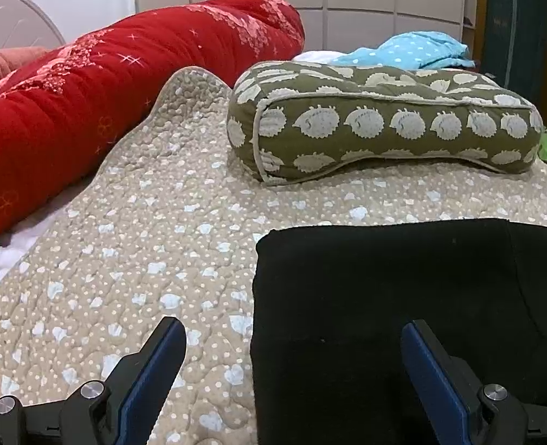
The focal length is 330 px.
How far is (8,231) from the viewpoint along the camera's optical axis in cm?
33.1

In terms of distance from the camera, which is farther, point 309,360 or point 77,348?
point 77,348

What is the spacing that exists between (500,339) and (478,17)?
2949 millimetres

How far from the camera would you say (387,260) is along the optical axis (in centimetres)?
17.8

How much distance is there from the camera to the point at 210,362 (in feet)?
0.624

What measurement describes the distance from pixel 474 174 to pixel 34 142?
54.0 centimetres

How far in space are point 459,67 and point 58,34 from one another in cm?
179.6

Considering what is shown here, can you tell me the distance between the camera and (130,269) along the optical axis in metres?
0.267

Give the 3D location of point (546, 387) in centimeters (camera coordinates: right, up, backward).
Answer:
(13.1, -7.8, -10.6)

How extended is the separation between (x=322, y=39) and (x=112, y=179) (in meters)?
1.897

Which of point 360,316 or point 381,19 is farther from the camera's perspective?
point 381,19

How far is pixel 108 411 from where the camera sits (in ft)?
0.217

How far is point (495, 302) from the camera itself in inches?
6.03

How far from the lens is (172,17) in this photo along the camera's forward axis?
0.556m

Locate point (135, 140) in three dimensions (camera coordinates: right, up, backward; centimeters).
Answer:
(-20.4, 12.3, -45.5)

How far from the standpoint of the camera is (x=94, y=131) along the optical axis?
15.65 inches

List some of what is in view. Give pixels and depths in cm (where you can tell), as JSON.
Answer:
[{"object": "olive hedgehog-print pillow", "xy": [384, 120], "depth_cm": 33.4}, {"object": "long red rolled quilt", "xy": [26, 120], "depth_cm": 30.9}, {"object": "black pants", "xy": [403, 316]}, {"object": "beige quilted bedspread", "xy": [135, 239], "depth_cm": 30.6}]

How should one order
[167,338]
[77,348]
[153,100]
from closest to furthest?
[167,338] < [77,348] < [153,100]
